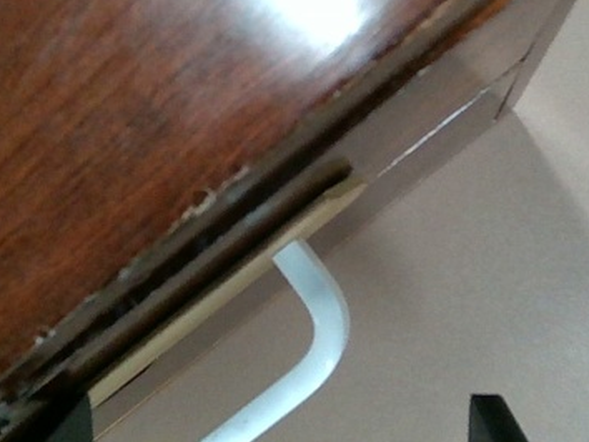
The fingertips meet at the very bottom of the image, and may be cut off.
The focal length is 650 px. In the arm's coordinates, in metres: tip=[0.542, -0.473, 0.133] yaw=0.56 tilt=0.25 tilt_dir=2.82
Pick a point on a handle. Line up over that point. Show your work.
Handle: pixel (301, 268)
Where the gripper would land: (279, 428)
Gap right in the image ~ 0.009 m
Gap up in the image ~ 0.041 m
Image right, in the arm's axes = (cos(yaw), sin(yaw)) = (cos(0.56), sin(0.56)) = (0.847, 0.531)
Image up, in the arm's axes = (-sin(yaw), cos(yaw)) = (-0.531, 0.847)
Move = gap right * image right + gap up * image up = 0.009 * (0.847, 0.531) + 0.041 * (-0.531, 0.847) = (-0.014, 0.040) m
Goal = tip + move = (0.542, -0.473) + (-0.014, 0.040) = (0.528, -0.433) m
Distance to move = sqrt((-0.014)**2 + 0.040**2) = 0.042 m
Lined up to begin with (within 0.02 m)? 0.042 >= 0.02, so no
